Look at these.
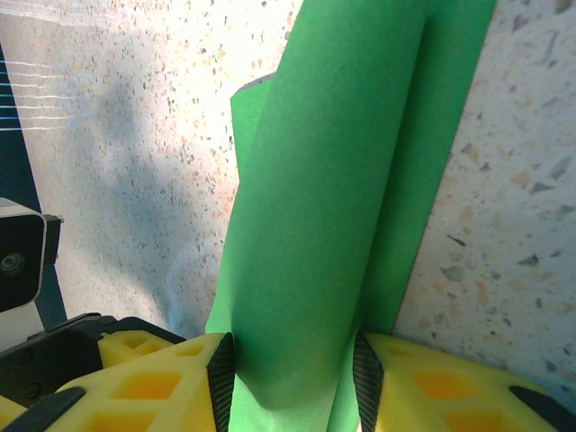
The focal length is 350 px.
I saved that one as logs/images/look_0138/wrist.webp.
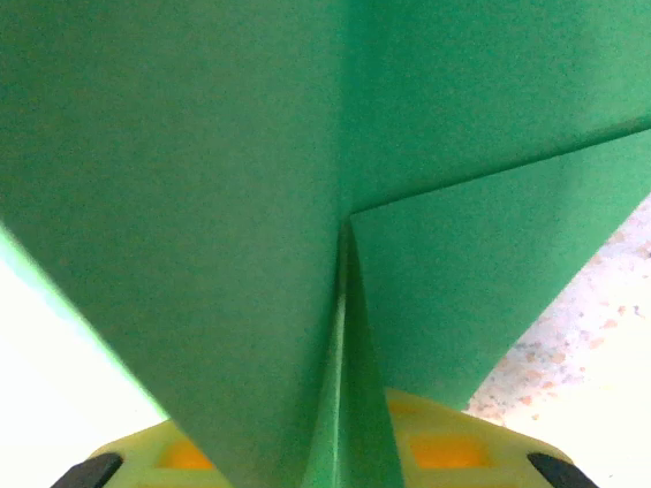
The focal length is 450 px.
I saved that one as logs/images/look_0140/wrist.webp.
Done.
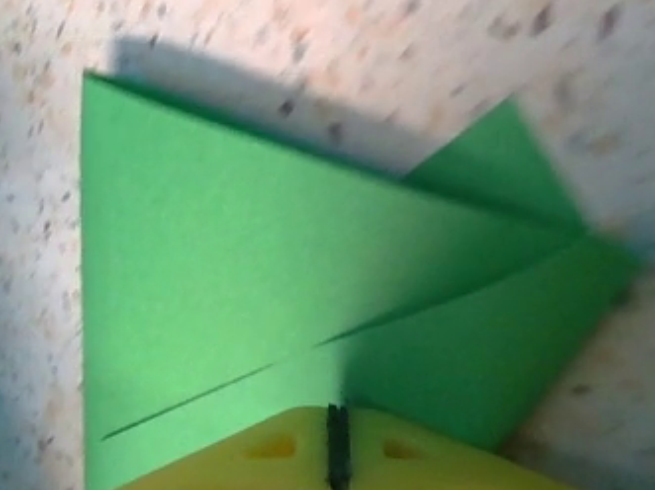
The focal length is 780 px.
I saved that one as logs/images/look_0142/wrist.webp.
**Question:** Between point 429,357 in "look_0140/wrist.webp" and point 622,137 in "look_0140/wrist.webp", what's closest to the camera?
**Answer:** point 622,137 in "look_0140/wrist.webp"

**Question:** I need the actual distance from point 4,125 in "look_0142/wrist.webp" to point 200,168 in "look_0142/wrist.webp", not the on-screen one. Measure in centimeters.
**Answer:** 6.7

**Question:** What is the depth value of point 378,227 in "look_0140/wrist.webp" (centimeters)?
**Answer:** 7.7

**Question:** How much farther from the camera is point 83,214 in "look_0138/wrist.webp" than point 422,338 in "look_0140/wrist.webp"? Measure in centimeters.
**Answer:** 24.8

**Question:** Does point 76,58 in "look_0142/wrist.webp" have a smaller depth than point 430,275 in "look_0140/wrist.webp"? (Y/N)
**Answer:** N.

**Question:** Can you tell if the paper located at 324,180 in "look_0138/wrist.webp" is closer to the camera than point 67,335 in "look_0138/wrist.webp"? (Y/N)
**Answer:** Y.

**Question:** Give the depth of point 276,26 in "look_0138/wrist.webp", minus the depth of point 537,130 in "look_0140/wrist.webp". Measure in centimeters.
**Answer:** 2.9

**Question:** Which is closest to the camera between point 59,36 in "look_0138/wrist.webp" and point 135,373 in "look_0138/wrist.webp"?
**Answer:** point 135,373 in "look_0138/wrist.webp"

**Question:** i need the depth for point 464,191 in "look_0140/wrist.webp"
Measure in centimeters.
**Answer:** 7.3

